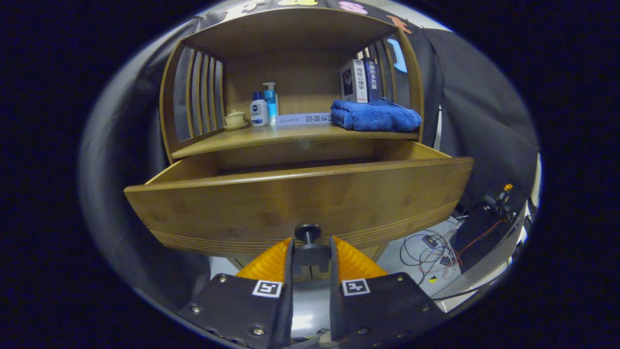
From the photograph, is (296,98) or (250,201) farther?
(296,98)

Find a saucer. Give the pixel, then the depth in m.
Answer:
(236, 127), 0.448 m

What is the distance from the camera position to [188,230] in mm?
147

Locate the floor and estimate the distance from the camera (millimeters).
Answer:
[392, 257], 737 millimeters

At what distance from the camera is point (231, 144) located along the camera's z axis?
24.3 cm

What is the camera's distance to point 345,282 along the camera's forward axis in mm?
68

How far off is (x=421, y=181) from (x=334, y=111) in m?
0.28

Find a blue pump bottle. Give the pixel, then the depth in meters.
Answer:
(271, 100), 0.441 meters

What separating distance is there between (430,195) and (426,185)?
22mm

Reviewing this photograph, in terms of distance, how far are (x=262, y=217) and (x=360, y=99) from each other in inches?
17.24

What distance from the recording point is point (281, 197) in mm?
138

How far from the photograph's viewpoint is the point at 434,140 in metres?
0.90

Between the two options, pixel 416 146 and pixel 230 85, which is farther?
pixel 230 85

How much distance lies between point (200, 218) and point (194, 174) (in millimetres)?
187

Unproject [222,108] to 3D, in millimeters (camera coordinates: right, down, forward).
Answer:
(-336, -307, 457)

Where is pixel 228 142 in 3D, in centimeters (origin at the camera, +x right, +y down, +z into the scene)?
(-15.3, -7.8, 24.8)

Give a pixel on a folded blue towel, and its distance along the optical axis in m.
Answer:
(375,116), 0.246 m

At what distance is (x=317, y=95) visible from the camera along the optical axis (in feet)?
1.69

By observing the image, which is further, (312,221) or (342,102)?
(342,102)

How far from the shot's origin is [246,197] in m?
0.14

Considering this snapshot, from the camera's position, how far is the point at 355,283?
6.5 centimetres
